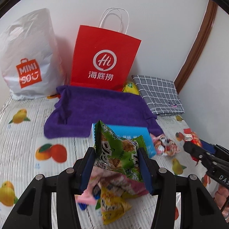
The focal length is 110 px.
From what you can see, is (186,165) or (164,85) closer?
(186,165)

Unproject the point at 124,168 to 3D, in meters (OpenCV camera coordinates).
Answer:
(0.010, 0.057, 0.103)

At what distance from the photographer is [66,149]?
0.784ft

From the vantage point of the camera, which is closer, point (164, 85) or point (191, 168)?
point (191, 168)

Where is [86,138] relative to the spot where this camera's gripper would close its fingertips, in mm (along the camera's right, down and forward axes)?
(-76, 19, 154)

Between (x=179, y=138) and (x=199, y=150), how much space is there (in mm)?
327

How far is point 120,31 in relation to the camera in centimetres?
37.9

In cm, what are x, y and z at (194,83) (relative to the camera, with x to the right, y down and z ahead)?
(54.6, -22.3, 57.3)

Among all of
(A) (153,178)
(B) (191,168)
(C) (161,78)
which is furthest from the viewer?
(C) (161,78)

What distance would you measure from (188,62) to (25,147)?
0.931 metres

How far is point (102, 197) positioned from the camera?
0.155m

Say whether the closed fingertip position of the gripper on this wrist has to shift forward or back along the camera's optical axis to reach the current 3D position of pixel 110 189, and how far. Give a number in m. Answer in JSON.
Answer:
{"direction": "forward", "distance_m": 0.057}

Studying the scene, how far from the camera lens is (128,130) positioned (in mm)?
266

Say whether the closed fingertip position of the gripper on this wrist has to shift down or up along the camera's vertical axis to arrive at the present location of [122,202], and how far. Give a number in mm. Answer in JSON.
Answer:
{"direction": "down", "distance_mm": 103}

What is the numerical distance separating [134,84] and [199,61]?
52.9 cm

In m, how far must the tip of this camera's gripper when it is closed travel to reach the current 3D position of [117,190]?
0.130

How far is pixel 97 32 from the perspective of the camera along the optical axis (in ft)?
0.896

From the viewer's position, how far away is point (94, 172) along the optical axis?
0.176m

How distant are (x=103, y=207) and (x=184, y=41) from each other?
837 mm

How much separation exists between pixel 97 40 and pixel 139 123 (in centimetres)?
32.9

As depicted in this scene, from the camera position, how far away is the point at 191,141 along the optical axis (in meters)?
0.142

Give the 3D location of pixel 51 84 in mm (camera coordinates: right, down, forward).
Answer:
(-220, -110, 325)

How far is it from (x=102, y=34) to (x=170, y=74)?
0.538m

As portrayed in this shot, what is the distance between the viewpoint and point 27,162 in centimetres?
17.2

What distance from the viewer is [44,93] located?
334 mm

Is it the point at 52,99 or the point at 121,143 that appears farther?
the point at 52,99

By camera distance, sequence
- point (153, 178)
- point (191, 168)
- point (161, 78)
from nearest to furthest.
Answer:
1. point (153, 178)
2. point (191, 168)
3. point (161, 78)
